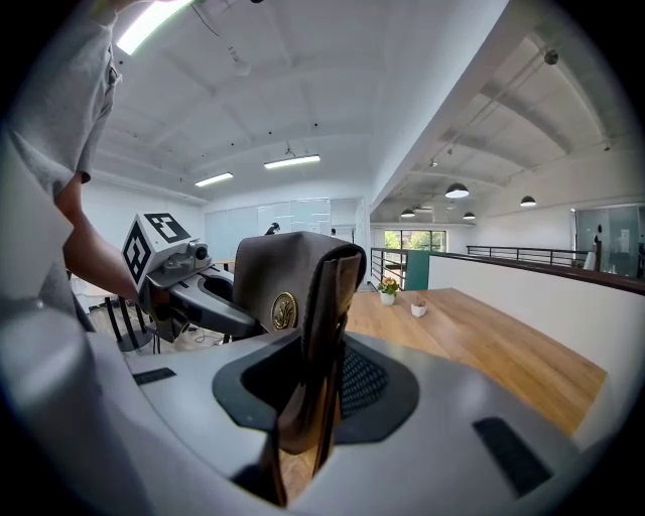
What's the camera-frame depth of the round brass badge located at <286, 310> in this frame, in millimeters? About 121 millimeters
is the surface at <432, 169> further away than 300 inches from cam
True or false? False
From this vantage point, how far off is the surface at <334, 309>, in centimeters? About 8.9 centimeters
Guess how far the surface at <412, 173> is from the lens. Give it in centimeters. About 395.6 centimeters
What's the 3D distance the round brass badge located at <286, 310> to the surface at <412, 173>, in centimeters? About 536.0 centimeters
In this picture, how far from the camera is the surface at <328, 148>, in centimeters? About 346.1 centimeters
